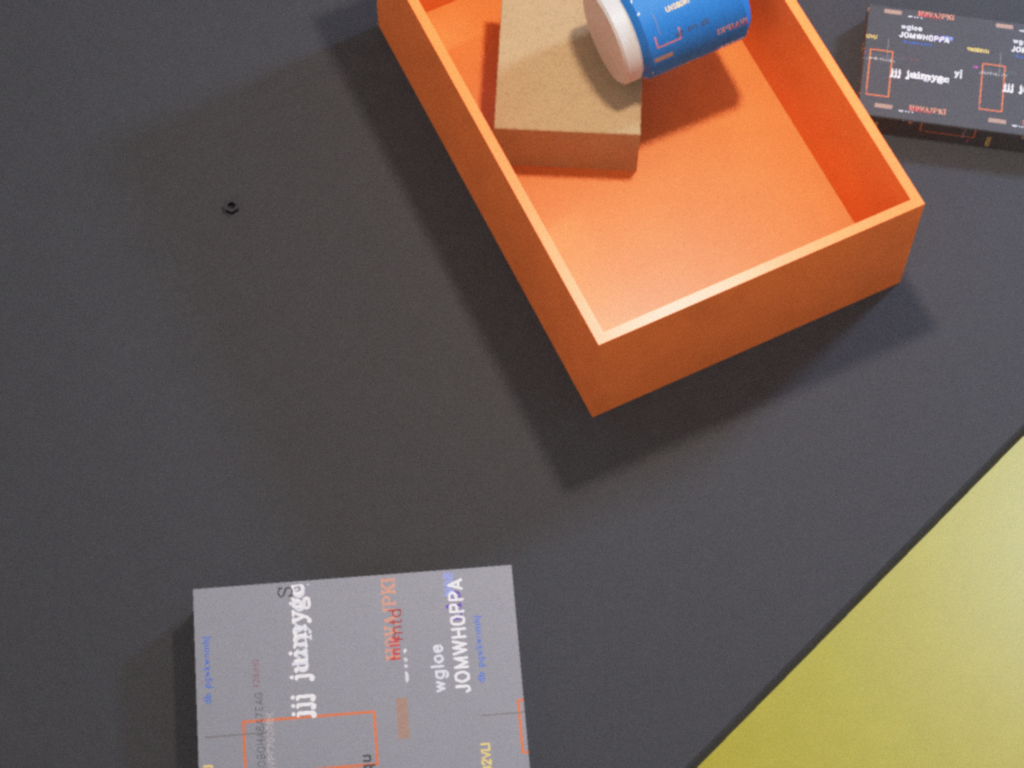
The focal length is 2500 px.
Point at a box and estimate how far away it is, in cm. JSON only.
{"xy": [561, 92], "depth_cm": 189.3}
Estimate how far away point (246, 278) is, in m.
1.887
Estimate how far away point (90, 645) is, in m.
1.761
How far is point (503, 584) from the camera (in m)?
1.751
